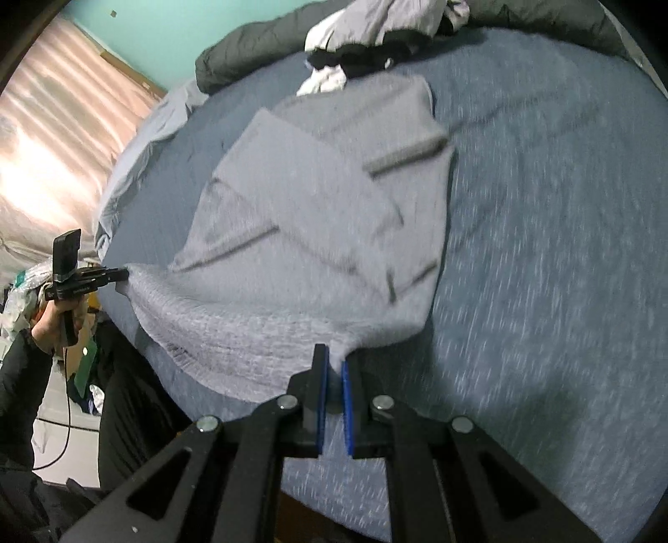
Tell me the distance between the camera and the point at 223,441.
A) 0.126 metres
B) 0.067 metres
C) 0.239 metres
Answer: B) 0.067 metres
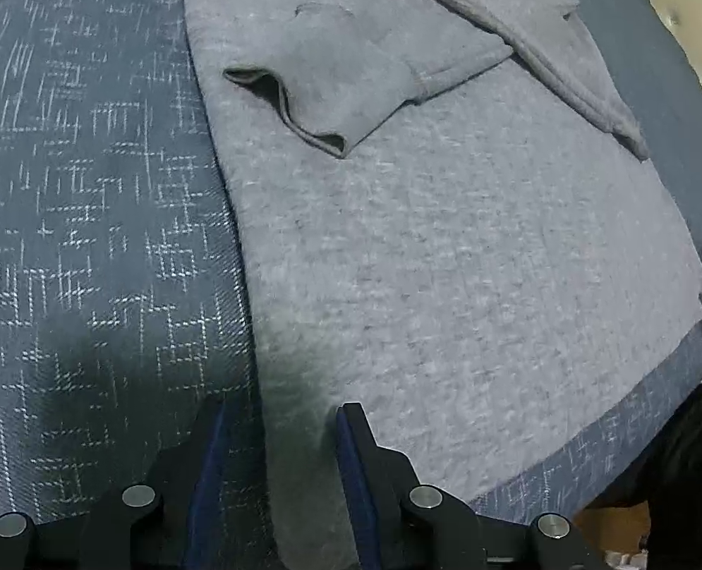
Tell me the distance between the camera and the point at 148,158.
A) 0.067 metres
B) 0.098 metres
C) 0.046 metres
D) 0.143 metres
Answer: D) 0.143 metres
